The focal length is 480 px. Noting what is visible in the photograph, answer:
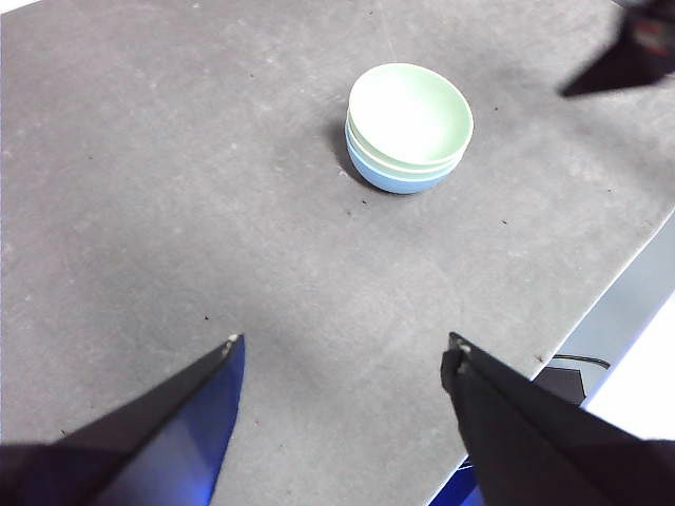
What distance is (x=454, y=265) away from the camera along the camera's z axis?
0.528 meters

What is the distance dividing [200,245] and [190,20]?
0.373m

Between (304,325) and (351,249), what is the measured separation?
4.02 inches

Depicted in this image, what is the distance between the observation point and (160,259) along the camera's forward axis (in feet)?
1.603

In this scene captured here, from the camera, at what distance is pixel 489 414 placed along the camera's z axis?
0.101 metres

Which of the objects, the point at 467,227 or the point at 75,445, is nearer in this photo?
the point at 75,445

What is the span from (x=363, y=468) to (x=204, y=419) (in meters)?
0.350

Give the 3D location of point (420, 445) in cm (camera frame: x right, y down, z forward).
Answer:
(6.7, 17.2, 42.9)

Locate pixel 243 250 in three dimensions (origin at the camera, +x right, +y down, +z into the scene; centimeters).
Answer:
(-10.8, -0.4, 50.6)

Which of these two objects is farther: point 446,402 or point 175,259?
point 175,259

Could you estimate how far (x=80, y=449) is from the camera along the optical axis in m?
0.065

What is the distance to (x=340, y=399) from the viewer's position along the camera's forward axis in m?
0.441

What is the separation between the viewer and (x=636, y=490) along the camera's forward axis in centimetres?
6.0

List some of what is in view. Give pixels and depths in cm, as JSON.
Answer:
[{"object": "stacked bowls", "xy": [410, 129], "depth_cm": 57.0}]

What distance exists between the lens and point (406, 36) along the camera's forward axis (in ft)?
2.370

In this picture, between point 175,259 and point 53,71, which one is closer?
point 175,259

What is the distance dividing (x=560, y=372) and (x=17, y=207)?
4.099 ft

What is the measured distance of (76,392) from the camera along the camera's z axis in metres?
0.418
